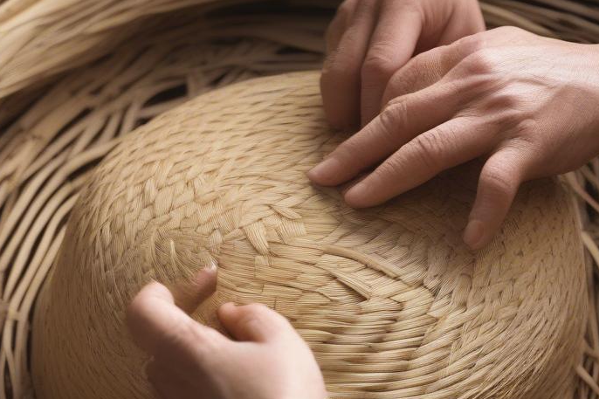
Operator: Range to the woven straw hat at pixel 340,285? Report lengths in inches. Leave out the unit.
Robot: 30.3
